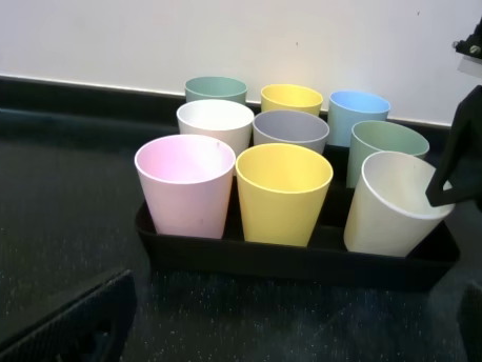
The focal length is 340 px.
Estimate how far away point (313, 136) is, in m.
0.351
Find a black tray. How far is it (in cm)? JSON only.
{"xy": [298, 266], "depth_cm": 27.3}
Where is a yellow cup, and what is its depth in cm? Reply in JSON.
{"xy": [282, 194], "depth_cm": 23.7}
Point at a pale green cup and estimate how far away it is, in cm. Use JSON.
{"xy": [387, 137], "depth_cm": 36.2}
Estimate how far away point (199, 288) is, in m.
0.271
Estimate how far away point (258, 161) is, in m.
0.280
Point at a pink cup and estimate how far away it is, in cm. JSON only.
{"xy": [186, 184], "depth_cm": 23.4}
